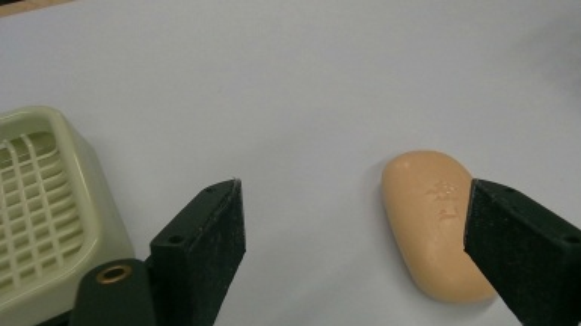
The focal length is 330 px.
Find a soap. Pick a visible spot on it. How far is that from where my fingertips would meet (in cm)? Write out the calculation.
Where the fingertips would meet: at (348, 203), depth: about 11.4 cm
Soap: at (424, 177), depth: about 18.3 cm
Ahead = object depth - fingertip depth = 18.3 - 11.4 = 6.9 cm
Right of the fingertips: about 4.9 cm
Down from the fingertips: about -1.0 cm
Straight-line distance = sqrt(ahead^2 + right^2 + down^2) = sqrt(6.9^2 + 4.9^2 + (-1.0)^2) = 8.5 cm
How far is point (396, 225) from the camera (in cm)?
17.4
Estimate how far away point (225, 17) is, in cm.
31.6
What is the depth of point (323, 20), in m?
0.322
